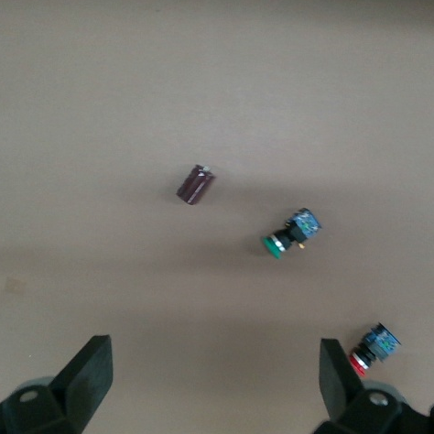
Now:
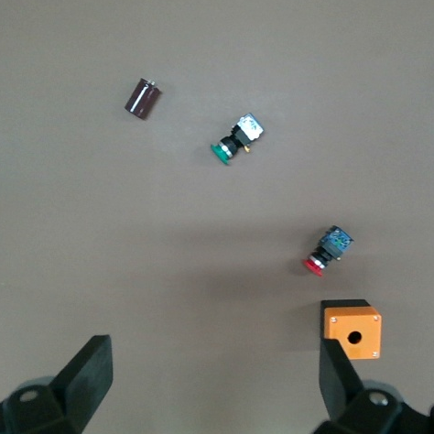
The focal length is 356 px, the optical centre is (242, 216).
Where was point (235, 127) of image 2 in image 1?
[291, 223]
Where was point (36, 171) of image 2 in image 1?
[75, 248]
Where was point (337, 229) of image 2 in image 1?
[384, 330]
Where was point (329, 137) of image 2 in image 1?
[384, 237]
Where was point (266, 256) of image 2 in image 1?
[307, 349]
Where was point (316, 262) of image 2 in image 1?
[359, 362]
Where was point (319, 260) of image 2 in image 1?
[362, 360]
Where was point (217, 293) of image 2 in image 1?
[253, 381]
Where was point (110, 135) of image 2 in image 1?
[157, 218]
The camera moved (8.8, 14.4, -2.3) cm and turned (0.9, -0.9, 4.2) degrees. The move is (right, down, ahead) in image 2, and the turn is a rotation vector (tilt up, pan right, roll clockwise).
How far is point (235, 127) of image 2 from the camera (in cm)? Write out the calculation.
Match in image 1: (291, 223)
Lens distortion: small
Corrected for the turn = (291, 223) rotated by (-0.9, 0.9, -4.2) degrees = (297, 225)
Parallax in y = 225 − 127 = 98 px
Pixels from centre = 225 − 216 = 9 px
Depth = (focal length × move down − pixels from centre × move ahead) / parallax = (356 × 14.4 − 9 × (-2.3)) / 98 = (5126.4 − (-20.7)) / 98 = 5147.1 / 98 = 52.5 cm
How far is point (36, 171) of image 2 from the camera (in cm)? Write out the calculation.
Match in image 1: (75, 248)
Lens distortion: small
Corrected for the turn = (75, 248) rotated by (-0.9, 0.9, -4.2) degrees = (84, 265)
Parallax in y = 265 − 171 = 94 px
Pixels from centre = 265 − 216 = 49 px
Depth = (focal length × move down − pixels from centre × move ahead) / parallax = (356 × 14.4 − 49 × (-2.3)) / 94 = (5126.4 − (-112.7)) / 94 = 5239.1 / 94 = 55.7 cm
